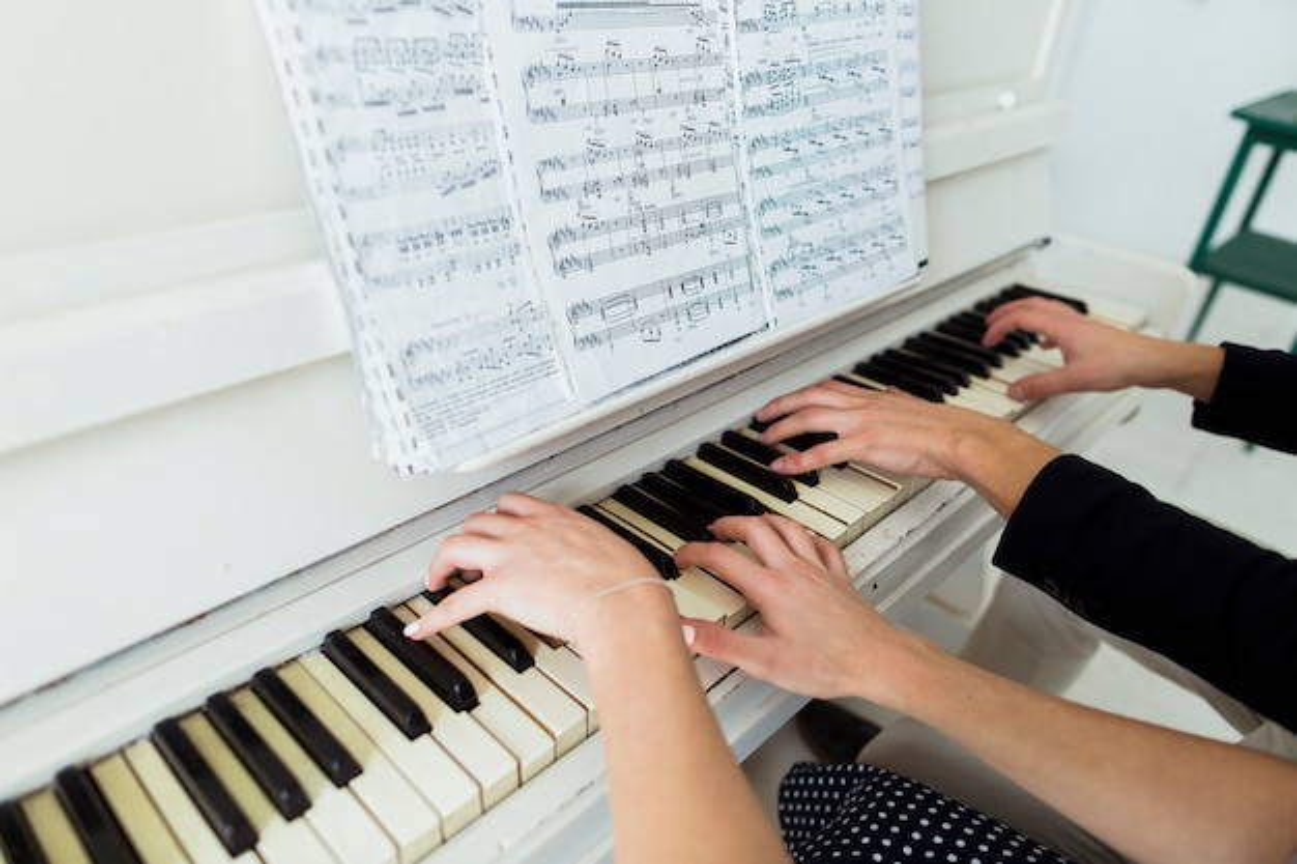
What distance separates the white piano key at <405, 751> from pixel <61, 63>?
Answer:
39.3 cm
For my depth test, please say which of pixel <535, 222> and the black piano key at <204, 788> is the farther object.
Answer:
pixel <535, 222>
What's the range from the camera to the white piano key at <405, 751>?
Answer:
54.1 cm
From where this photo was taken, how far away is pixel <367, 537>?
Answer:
62.2 cm
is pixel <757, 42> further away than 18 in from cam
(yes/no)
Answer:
yes
